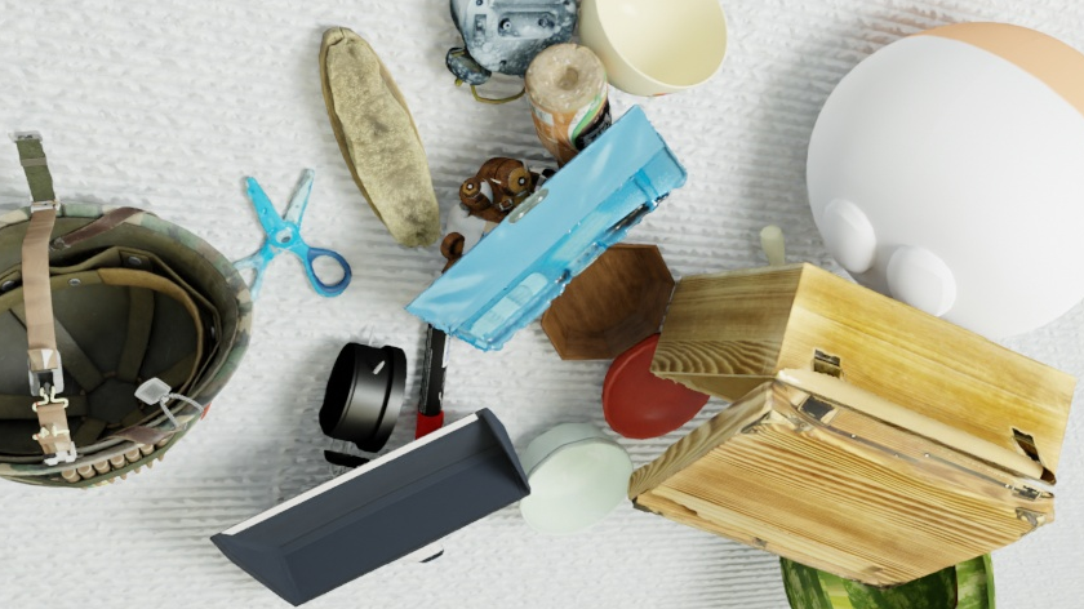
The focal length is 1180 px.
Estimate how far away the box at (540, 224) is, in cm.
92.9
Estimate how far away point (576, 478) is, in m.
1.103
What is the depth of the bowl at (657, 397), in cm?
113.5
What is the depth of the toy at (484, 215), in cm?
94.9
